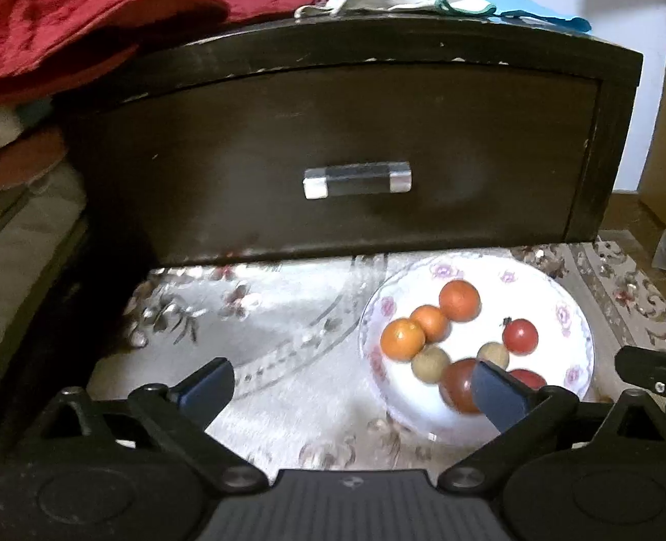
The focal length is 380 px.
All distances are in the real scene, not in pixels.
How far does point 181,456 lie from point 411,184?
0.304 meters

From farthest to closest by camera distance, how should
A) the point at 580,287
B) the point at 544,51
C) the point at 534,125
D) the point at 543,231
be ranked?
the point at 543,231 → the point at 580,287 → the point at 534,125 → the point at 544,51

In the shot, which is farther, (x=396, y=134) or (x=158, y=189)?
(x=158, y=189)

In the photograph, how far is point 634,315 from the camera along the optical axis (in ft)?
0.916

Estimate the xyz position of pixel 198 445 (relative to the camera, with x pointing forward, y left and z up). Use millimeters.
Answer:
(70, 28, -36)

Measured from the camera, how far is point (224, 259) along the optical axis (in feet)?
1.280

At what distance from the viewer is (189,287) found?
0.372 m

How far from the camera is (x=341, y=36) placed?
9.57 inches

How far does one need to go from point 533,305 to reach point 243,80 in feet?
0.989

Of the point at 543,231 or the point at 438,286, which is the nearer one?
the point at 438,286

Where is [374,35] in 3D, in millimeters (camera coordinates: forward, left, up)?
(242, -29, 174)

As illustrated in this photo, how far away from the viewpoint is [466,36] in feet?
0.776

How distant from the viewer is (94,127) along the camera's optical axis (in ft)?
0.940

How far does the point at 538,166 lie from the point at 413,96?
139 millimetres

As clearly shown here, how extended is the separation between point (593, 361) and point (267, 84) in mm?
322

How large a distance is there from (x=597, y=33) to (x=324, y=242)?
0.711 m

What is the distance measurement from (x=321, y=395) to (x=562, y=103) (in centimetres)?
31.9

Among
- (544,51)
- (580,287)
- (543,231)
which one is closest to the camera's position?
(544,51)

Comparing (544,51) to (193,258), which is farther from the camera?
(193,258)

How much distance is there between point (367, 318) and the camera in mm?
288

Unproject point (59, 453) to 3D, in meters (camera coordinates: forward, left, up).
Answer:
(0.055, 0.056, -0.036)

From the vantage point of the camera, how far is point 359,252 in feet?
1.240

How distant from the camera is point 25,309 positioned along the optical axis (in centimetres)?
24.9
